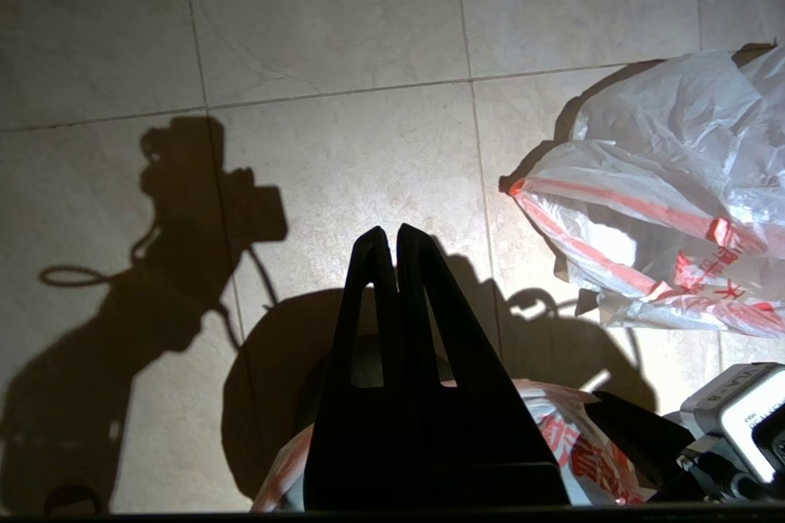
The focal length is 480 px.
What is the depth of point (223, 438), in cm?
56.3
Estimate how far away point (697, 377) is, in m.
0.631
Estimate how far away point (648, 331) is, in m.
0.615
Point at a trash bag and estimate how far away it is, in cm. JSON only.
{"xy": [672, 199], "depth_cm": 43.3}
